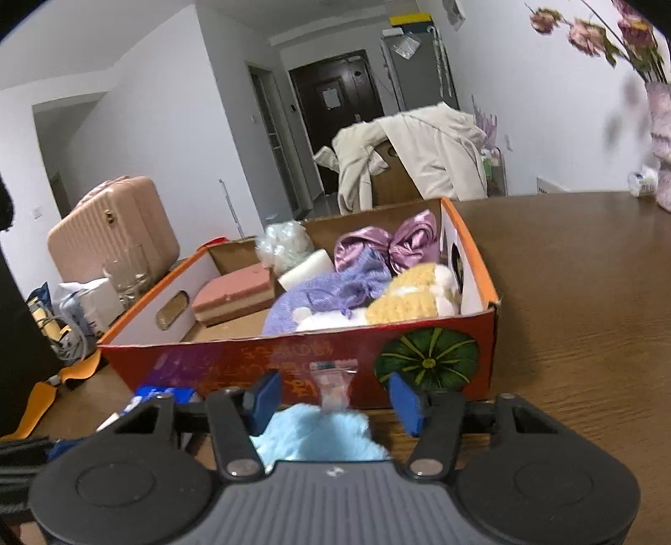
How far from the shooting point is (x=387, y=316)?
181 millimetres

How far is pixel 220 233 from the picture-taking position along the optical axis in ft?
9.309

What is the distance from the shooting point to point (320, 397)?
0.542 ft

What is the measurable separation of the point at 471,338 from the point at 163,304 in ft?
1.055

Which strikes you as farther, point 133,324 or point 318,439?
point 133,324

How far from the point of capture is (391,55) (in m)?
2.098

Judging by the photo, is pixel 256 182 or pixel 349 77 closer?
pixel 256 182

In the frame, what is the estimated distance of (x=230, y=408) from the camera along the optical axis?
8.3 centimetres

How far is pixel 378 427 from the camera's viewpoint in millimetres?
180

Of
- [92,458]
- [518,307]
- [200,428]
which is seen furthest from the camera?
[518,307]

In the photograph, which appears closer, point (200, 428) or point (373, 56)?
point (200, 428)

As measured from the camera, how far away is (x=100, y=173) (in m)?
2.571

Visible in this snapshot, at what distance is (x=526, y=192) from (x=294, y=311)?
1.603m

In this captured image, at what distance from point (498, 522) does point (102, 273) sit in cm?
71.2

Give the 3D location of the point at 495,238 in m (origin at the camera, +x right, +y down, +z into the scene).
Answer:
(0.204, -0.083, 0.358)

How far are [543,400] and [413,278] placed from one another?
0.406 feet

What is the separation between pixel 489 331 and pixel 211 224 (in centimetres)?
304.7

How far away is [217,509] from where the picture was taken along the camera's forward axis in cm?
4.3

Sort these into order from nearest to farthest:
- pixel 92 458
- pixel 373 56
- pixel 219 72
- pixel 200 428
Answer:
pixel 92 458, pixel 200 428, pixel 219 72, pixel 373 56

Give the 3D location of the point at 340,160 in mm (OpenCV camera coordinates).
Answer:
(13, -496, 1010)

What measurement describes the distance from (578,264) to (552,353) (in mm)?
150

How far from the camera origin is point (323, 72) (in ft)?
11.759

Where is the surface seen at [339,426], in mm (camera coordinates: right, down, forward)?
(2, 65, 156)
